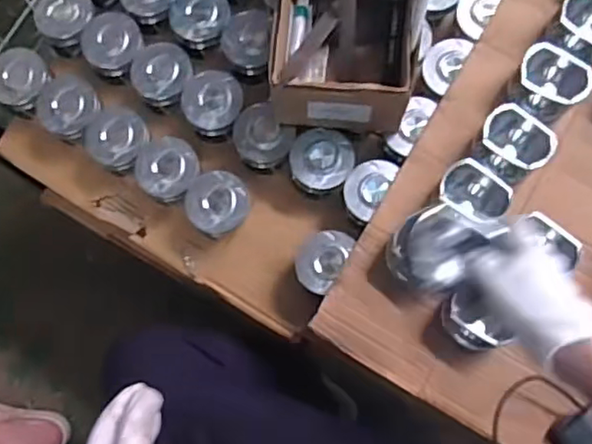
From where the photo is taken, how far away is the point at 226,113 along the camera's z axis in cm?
72.5

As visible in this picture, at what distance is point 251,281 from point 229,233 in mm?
66

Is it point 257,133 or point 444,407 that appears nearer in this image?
point 444,407

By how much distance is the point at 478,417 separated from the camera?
0.621m

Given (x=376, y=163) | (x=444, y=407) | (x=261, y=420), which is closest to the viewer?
(x=261, y=420)

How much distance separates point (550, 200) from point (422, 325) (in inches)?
8.32

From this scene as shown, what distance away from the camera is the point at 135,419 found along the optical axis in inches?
12.36

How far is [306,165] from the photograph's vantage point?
2.326 feet

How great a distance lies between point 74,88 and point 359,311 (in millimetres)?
437

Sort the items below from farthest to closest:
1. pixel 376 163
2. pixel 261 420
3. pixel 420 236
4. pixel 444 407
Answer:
pixel 376 163 > pixel 444 407 > pixel 261 420 > pixel 420 236

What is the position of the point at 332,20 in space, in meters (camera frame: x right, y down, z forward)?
(0.039, -0.223, 0.698)

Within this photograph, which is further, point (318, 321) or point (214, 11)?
point (214, 11)

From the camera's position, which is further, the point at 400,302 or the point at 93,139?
the point at 93,139

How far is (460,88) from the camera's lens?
0.708m

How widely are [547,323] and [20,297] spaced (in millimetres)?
963

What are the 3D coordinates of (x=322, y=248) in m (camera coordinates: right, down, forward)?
(0.029, 0.033, 0.678)

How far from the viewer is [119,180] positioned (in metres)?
0.751

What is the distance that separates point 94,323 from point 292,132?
0.570 metres

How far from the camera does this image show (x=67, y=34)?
2.510 ft

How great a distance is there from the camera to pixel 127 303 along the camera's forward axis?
1.051 m

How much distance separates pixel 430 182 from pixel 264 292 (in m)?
0.235

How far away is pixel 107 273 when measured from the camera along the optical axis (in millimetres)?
1061

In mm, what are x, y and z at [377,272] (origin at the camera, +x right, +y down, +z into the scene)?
(89, 58, 657)
